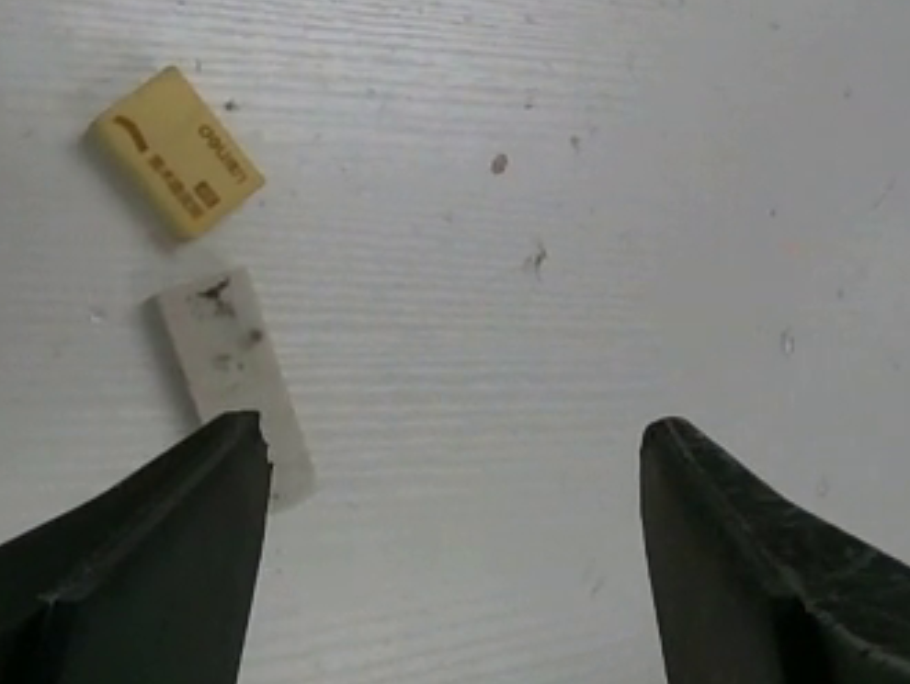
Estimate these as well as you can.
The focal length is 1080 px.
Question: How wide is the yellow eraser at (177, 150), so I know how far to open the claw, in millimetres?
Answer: ~22 mm

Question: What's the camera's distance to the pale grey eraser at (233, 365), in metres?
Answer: ~0.234 m

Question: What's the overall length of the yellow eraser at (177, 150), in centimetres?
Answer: ~3.1 cm

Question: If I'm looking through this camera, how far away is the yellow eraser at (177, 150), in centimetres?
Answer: ~22.8 cm

